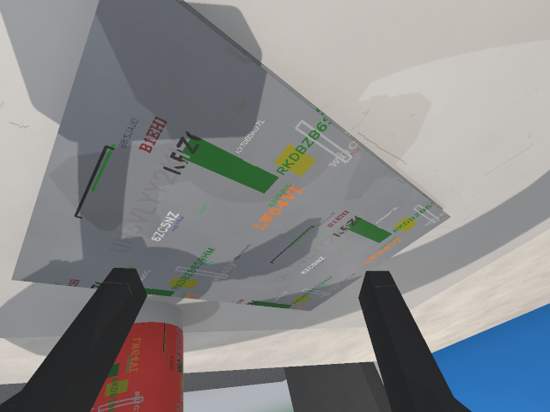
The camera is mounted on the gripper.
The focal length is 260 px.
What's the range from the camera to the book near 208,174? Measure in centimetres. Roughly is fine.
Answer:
11 cm
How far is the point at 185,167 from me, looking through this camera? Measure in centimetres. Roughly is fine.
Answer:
10 cm
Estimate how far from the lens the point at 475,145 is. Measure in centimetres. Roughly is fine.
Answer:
15 cm
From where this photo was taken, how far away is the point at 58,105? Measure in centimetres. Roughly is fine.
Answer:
9 cm
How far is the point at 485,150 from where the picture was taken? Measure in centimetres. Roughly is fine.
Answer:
15 cm
